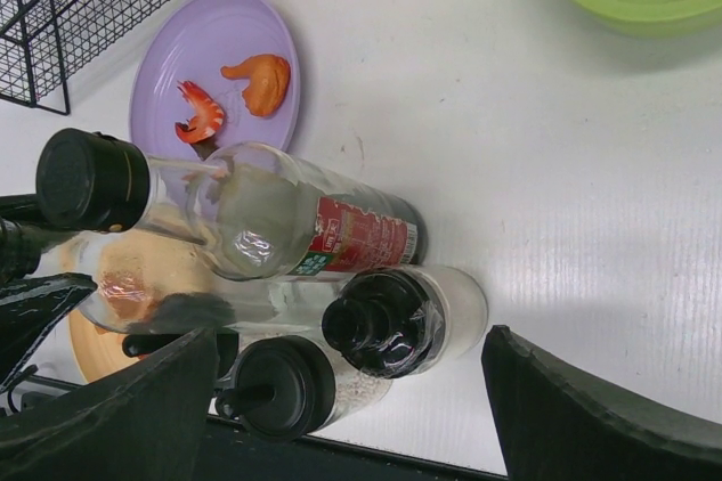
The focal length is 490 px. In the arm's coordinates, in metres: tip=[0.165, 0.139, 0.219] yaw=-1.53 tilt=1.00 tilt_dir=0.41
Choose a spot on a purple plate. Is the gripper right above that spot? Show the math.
Purple plate: at (220, 31)
Going straight down, the gripper lands at: (503, 310)
Error right in the picture ≈ -0.245 m
Error up in the picture ≈ 0.248 m
Picture right, in the arm's axes = (cos(yaw), sin(yaw)) = (cos(-1.53), sin(-1.53)) = (0.041, -0.999)
Picture up, in the arm's axes = (-sin(yaw), cos(yaw)) = (0.999, 0.041)
Move = error right * picture right + error up * picture up = -0.245 * (0.041, -0.999) + 0.248 * (0.999, 0.041) = (0.238, 0.255) m
Goal = tip + move = (0.165, 0.139) + (0.238, 0.255) = (0.403, 0.394) m
Distance to move = sqrt(0.238^2 + 0.255^2) = 0.349 m
Lined up (within 0.02 m)? 0.349 >= 0.02, so no
